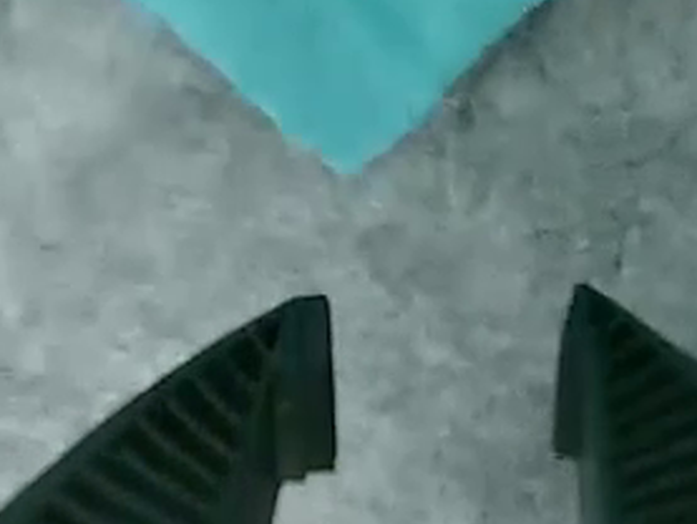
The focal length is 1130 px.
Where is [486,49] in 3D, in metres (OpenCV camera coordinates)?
(0.020, -0.031, 0.161)

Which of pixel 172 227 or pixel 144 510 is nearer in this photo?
pixel 144 510

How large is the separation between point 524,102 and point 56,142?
70 mm

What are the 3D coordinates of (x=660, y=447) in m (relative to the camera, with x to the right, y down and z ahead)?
(0.028, 0.017, 0.104)

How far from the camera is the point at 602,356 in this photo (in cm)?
12.0

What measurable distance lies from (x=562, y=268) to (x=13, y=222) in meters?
0.084

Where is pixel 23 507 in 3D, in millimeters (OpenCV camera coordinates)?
(-27, 20, 99)

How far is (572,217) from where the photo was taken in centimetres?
17.2

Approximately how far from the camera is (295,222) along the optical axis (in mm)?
174

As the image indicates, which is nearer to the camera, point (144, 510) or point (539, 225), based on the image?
point (144, 510)

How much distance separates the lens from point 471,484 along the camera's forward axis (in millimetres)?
193

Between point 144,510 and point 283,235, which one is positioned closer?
point 144,510

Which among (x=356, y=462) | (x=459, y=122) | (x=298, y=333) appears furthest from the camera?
(x=356, y=462)

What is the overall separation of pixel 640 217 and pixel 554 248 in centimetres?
1.4

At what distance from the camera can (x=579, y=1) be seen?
0.517 feet

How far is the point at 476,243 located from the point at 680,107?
0.120 feet

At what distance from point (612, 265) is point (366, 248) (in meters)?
0.038

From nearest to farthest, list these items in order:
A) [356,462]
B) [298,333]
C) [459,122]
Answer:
1. [298,333]
2. [459,122]
3. [356,462]

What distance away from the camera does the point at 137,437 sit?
0.357ft

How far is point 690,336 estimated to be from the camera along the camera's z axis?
0.588ft

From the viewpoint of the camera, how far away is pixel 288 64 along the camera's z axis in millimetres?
161

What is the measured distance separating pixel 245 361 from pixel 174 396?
11mm

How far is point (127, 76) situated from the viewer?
0.166 m
